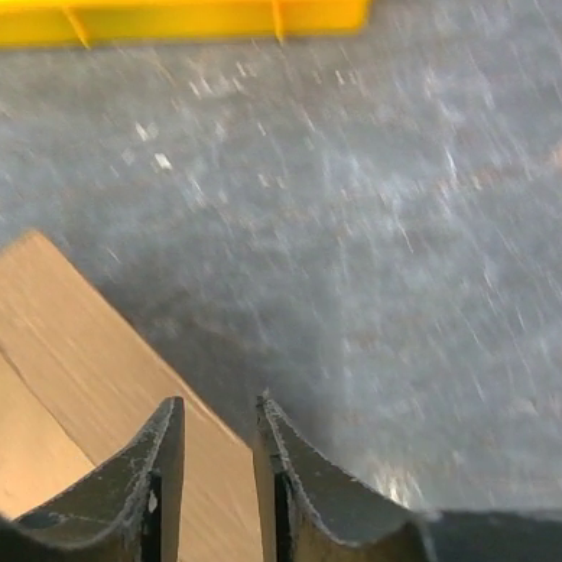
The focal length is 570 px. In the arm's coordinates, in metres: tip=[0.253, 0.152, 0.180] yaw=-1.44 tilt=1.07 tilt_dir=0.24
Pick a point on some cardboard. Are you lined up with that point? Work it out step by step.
Cardboard: at (5, 455)
Spot straight below the gripper: (280, 428)
Gap right in the image ≈ -0.165 m
Gap up in the image ≈ -0.013 m
Image right, in the arm's axes = (cos(yaw), sin(yaw)) = (cos(-1.44), sin(-1.44)) = (0.130, -0.991)
Image up, in the arm's axes = (-sin(yaw), cos(yaw)) = (0.991, 0.130)
Move = gap right × image right + gap up × image up = -0.165 × (0.130, -0.991) + (-0.013) × (0.991, 0.130) = (-0.034, 0.162) m
New position = tip + move = (0.253, 0.152) + (-0.034, 0.162) = (0.219, 0.314) m
Length of the move = √((-0.034)² + 0.162²) = 0.166 m
Lined up (within 0.02 m)? 0.166 ≥ 0.02, so no
